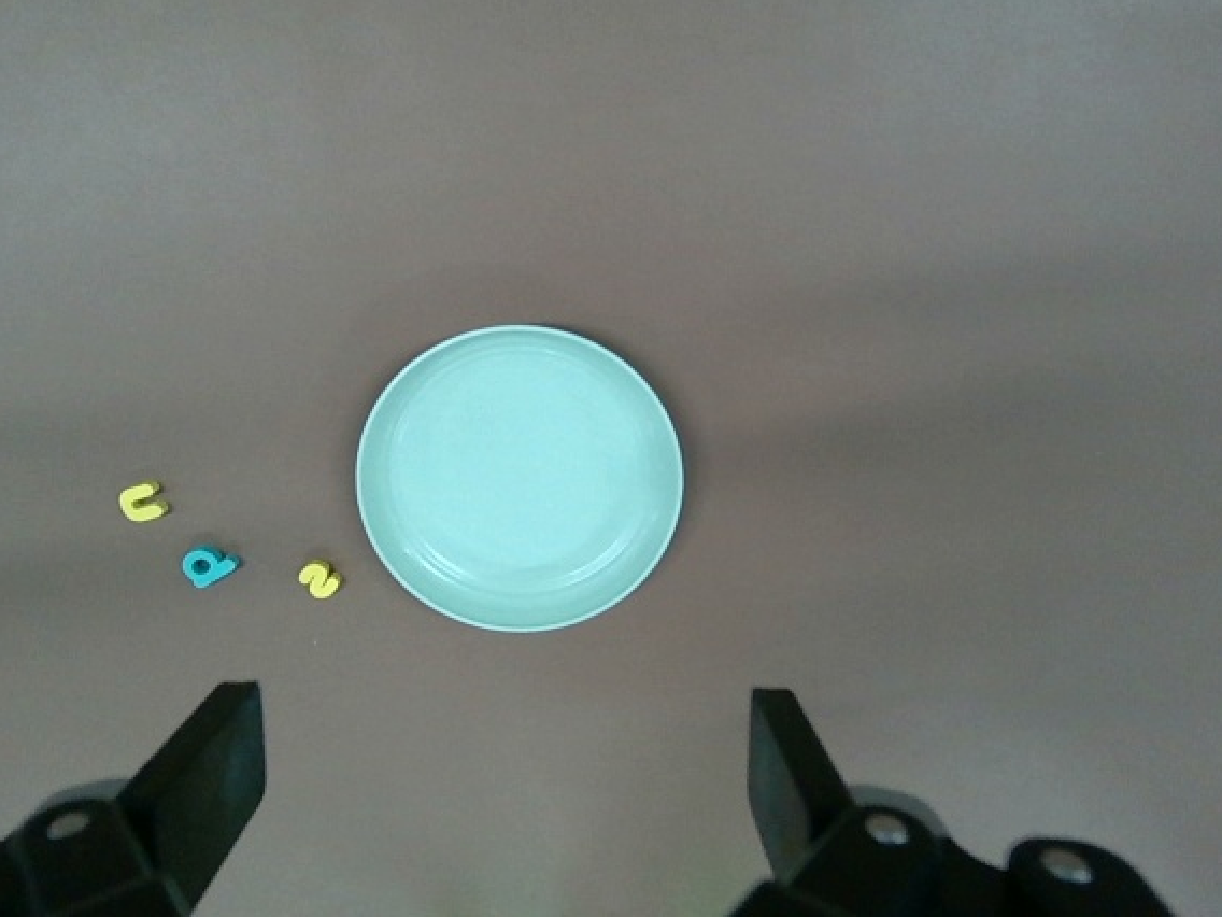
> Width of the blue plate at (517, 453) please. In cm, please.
19.8 centimetres
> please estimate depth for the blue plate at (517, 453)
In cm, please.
52.3 centimetres
